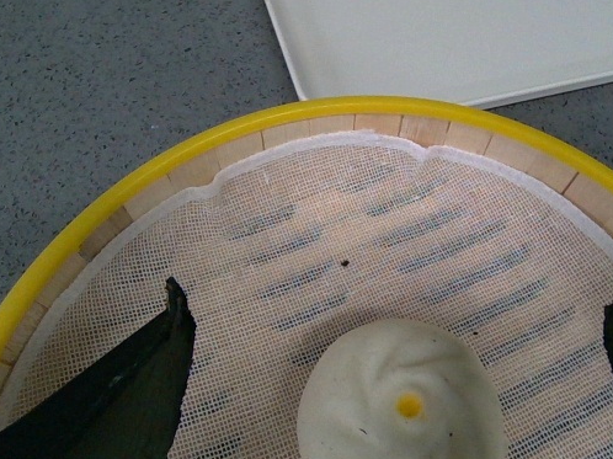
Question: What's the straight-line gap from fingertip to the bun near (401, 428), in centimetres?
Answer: About 3.6cm.

